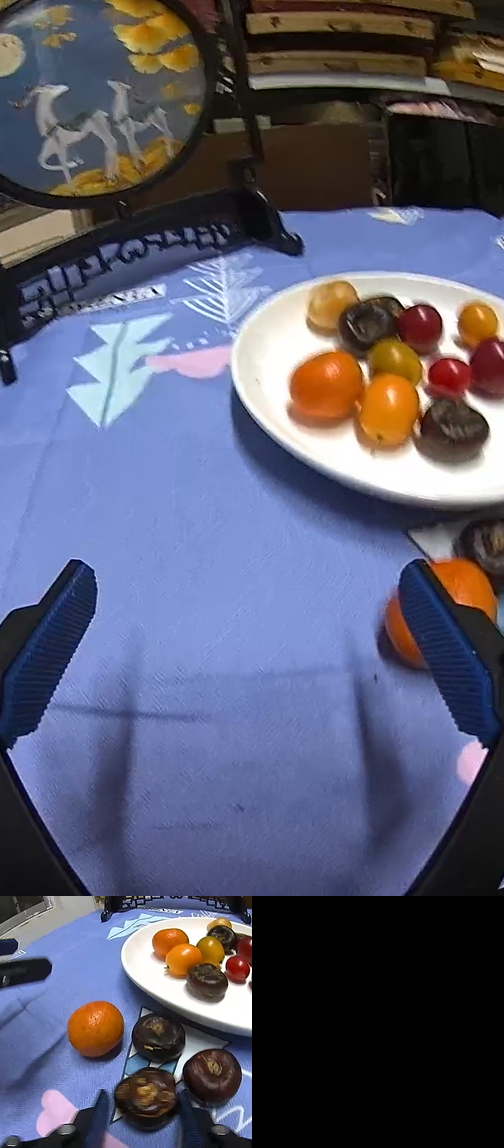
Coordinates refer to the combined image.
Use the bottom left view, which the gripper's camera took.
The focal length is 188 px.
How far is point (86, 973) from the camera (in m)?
0.23
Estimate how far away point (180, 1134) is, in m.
0.11
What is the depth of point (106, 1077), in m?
0.14
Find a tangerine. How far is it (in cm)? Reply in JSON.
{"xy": [96, 1029], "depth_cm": 12.7}
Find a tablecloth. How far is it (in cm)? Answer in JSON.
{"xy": [21, 1052], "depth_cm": 16.3}
